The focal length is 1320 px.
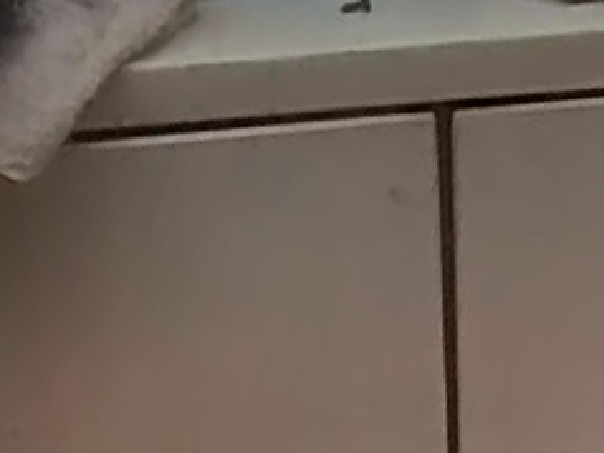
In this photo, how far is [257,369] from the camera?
44.1cm

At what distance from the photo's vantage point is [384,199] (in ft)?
1.35

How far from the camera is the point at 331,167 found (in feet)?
1.33

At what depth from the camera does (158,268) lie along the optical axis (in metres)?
0.43

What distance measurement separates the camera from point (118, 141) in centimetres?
40.2

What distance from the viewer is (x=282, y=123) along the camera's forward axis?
0.40 meters

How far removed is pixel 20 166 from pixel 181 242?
6.5 centimetres

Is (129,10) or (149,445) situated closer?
(129,10)

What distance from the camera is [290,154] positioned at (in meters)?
0.41

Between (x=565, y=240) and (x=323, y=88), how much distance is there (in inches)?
3.98

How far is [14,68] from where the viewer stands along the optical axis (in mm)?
381

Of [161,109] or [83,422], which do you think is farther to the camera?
[83,422]

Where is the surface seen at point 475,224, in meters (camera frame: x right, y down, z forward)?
(0.056, -0.001, 0.438)

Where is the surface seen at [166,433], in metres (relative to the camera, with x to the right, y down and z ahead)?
(-0.046, 0.071, 0.452)

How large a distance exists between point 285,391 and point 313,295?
38 mm

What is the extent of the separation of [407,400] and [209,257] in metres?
0.08

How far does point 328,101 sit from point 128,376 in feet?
0.39

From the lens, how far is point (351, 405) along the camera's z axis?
1.456 feet

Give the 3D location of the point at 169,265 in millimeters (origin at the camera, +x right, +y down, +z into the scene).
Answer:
(-43, 12, 424)

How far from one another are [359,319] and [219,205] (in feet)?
0.20
